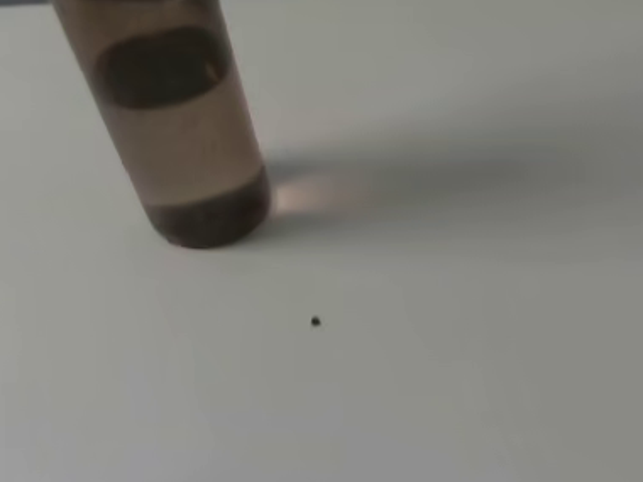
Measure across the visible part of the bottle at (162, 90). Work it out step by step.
Real span ≈ 6.1 cm
Edges: (102, 116), (232, 61)
Span in the image = sqrt((232 - 102)^2 + (116 - 61)^2) = 141 px
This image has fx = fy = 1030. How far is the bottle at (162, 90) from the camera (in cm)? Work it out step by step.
Distance from the camera = focal length * real span / span in the image = 1030 * 6.1 / 141 = 44.6 cm
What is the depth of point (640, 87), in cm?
59.4
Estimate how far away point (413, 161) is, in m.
0.559
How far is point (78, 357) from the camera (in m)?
0.479
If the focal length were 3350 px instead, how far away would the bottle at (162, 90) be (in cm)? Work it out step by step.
Distance from the camera = focal length * real span / span in the image = 3350 * 6.1 / 141 = 144.9 cm
